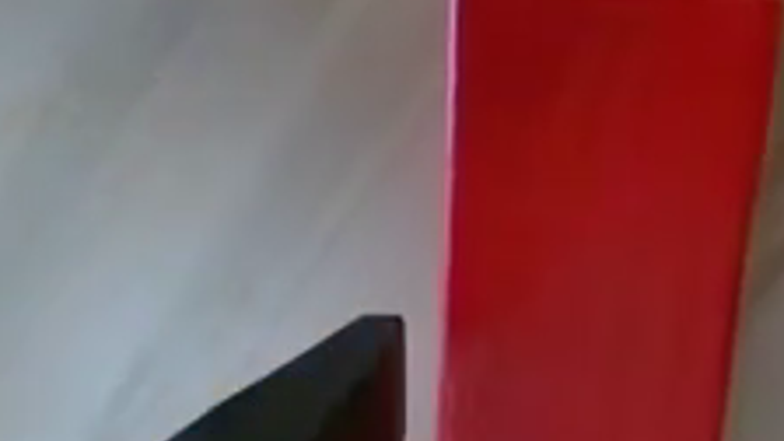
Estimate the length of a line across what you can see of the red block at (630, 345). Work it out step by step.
Real size ≈ 2.7 cm
Endpoints: (445, 327), (731, 355)
Size in pixels = sqrt((731 - 445)^2 + (355 - 327)^2) = 287 px
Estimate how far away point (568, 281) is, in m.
0.105
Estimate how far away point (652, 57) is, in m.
0.096
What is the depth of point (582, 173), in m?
0.101
